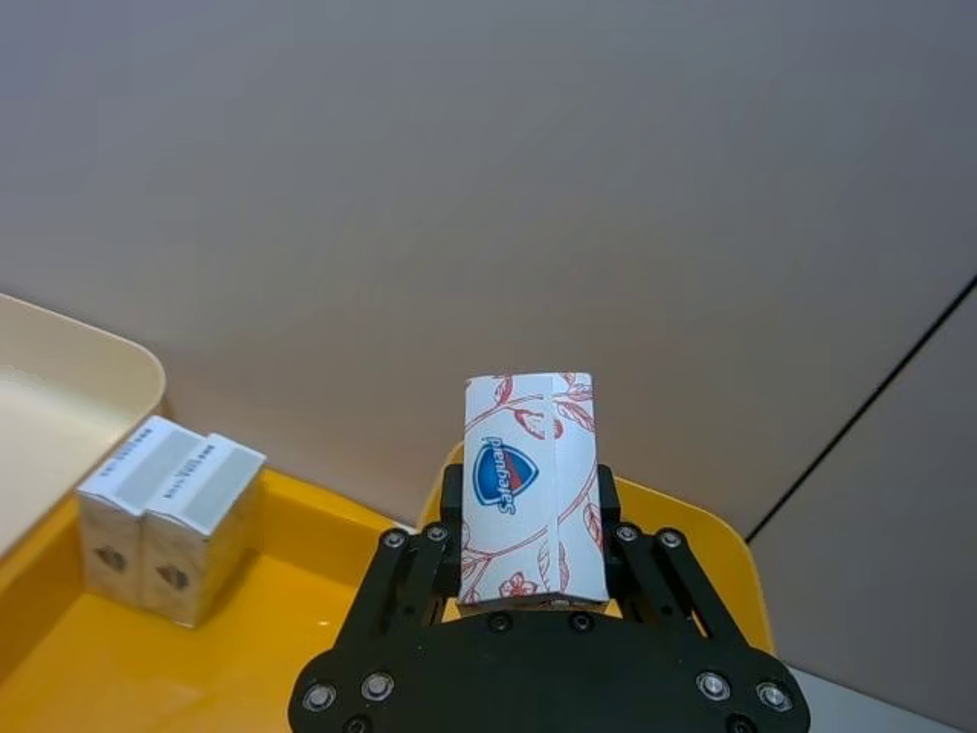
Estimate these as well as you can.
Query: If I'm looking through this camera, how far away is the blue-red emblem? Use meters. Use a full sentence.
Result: The distance between the lens and the blue-red emblem is 0.150m.
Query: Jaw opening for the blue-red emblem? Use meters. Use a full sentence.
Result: The true width of the blue-red emblem is 0.014m.
